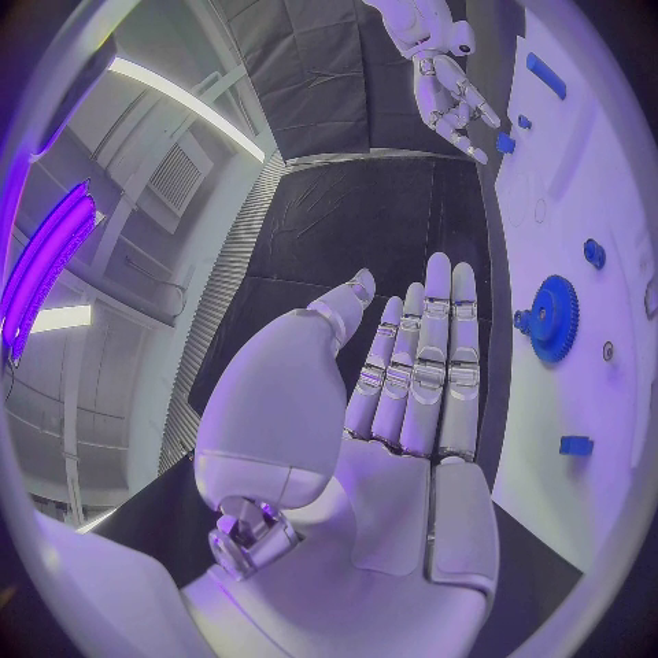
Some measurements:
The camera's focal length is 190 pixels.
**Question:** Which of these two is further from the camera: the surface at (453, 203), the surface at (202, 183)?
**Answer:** surface at (202, 183)

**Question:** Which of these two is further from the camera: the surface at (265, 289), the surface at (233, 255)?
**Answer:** surface at (233, 255)

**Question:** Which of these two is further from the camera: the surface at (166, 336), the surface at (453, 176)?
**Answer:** surface at (166, 336)

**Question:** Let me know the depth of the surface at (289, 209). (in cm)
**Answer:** 102

